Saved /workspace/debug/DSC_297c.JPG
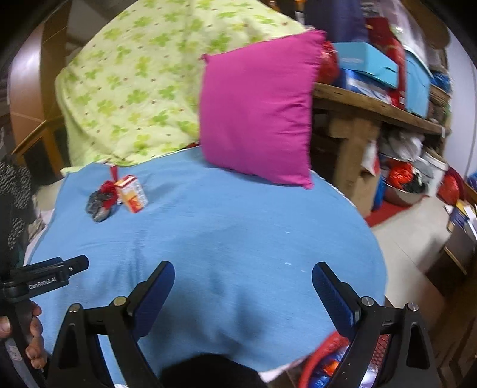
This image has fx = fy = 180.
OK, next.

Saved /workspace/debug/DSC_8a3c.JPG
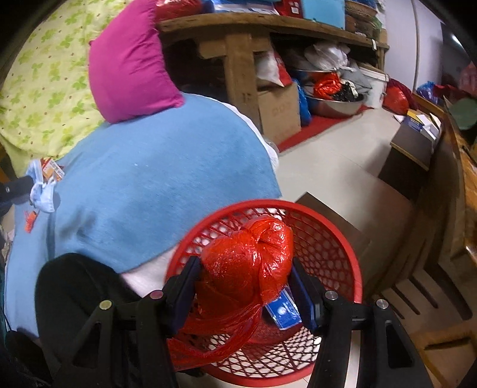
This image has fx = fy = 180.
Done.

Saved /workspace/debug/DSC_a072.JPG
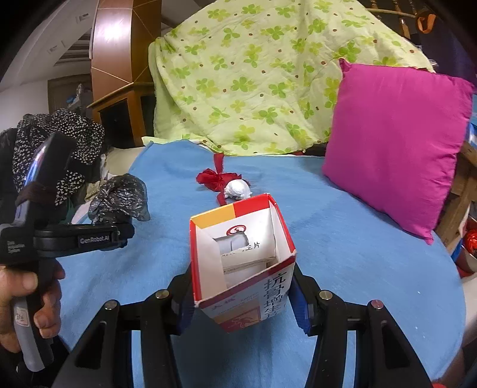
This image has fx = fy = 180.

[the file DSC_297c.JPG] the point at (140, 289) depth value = 7.7 cm
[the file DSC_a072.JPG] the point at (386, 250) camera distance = 25.0 cm
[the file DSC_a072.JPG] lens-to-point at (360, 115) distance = 30.5 cm
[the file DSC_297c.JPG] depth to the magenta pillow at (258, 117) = 33.8 cm
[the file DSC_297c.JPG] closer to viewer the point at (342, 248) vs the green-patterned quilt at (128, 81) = the point at (342, 248)
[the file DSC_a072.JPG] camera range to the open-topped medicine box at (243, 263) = 11.4 cm
